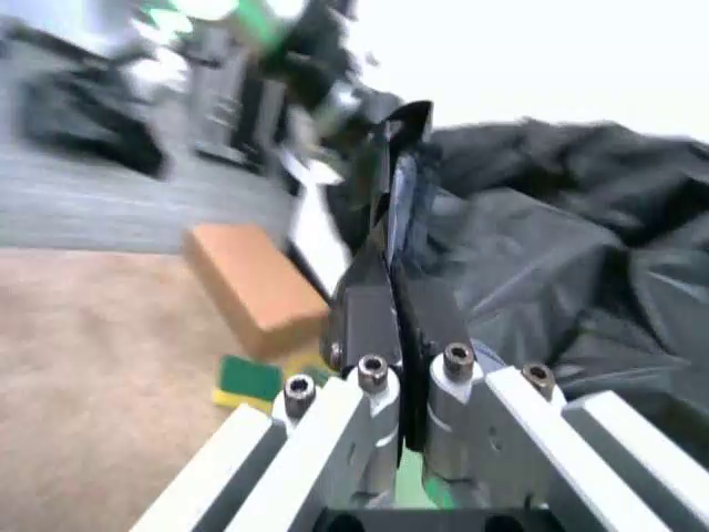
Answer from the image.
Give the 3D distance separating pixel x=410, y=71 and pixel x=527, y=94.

Roughly 272 millimetres

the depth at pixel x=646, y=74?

Roughly 447 millimetres

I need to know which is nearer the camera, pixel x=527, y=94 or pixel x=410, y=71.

Pixel x=527, y=94

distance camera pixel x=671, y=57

Roughly 427 millimetres

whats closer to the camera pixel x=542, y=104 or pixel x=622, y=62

Pixel x=622, y=62

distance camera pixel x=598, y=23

Roughly 496 millimetres

